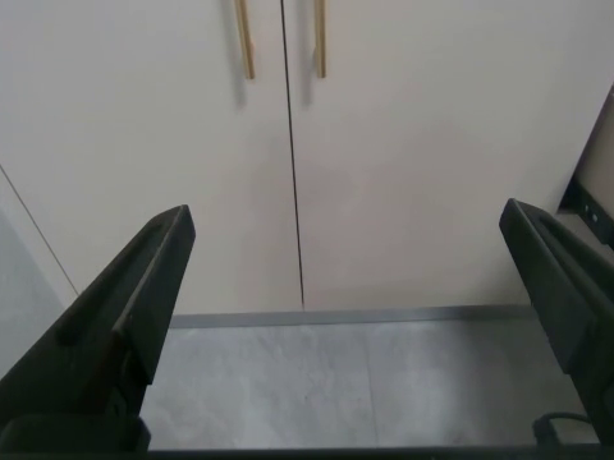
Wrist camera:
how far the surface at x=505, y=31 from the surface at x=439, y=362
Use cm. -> 61.5 cm.
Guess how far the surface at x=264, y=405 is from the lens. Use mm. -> 785 mm.
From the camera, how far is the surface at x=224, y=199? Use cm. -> 62.8 cm.
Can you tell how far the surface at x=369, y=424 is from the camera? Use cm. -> 75.1 cm.
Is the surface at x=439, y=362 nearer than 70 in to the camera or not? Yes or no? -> Yes.
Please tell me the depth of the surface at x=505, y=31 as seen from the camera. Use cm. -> 47.6 cm.
